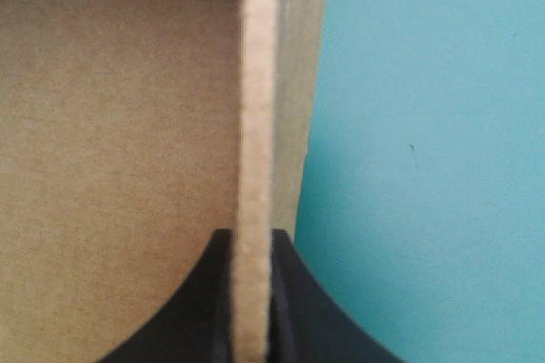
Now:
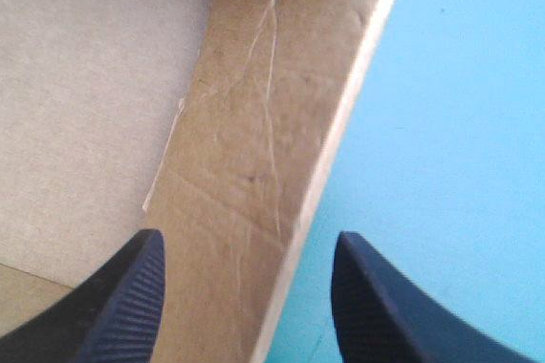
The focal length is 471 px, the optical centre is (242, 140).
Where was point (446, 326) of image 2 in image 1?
on the gripper
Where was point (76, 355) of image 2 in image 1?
on the gripper
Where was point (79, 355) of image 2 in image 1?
on the gripper
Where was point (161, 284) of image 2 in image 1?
on the gripper
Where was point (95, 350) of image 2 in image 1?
on the gripper
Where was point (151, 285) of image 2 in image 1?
on the gripper
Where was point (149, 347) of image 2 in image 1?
on the gripper
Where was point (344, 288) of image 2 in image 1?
on the gripper
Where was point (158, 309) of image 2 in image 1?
on the gripper
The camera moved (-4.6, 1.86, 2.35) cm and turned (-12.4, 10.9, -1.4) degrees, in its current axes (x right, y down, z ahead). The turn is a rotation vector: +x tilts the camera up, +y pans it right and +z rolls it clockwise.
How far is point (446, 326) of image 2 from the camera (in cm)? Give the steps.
In image 1: it moves with the camera, so can't triangulate
Depth by eye ~ 7.8 cm
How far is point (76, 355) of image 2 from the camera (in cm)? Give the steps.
In image 1: it moves with the camera, so can't triangulate
Depth by eye ~ 6.6 cm
